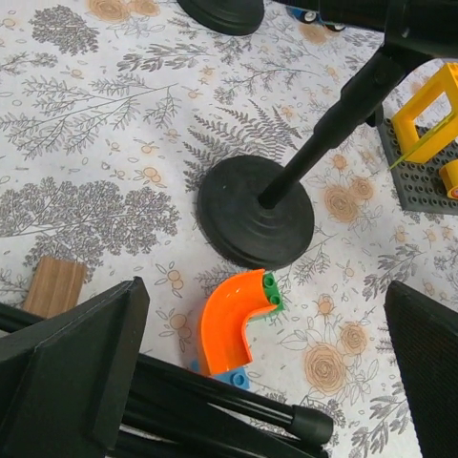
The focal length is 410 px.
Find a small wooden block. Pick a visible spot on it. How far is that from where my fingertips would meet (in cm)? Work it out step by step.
Where the fingertips would meet: at (263, 285), depth ≈ 14.9 cm
Small wooden block: at (52, 300), depth ≈ 26.6 cm
Forward = object depth - fingertip depth = 26.6 - 14.9 = 11.7 cm
Right of the fingertips ≈ -13.9 cm
Down from the fingertips ≈ 2.5 cm
Distance = sqrt(forward^2 + right^2 + down^2) = sqrt(11.7^2 + (-13.9)^2 + 2.5^2) = 18.3 cm
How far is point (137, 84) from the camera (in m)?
0.393
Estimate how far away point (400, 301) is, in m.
0.130
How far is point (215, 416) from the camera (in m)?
0.216
